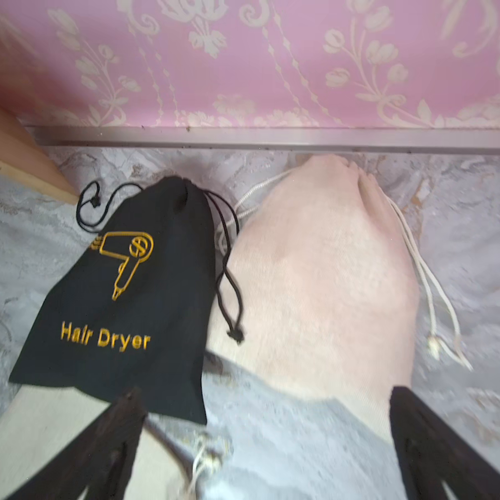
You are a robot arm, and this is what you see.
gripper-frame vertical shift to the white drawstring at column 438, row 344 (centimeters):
10.6 down
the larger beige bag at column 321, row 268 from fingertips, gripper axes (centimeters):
4.8 to the right, 3.3 down and 14.0 forward
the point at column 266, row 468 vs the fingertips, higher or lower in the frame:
lower
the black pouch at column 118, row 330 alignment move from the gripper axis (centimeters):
13.5 to the left and 9.4 down
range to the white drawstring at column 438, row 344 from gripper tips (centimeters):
23.5
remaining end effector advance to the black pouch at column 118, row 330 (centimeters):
13.6
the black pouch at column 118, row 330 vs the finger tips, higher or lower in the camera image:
higher
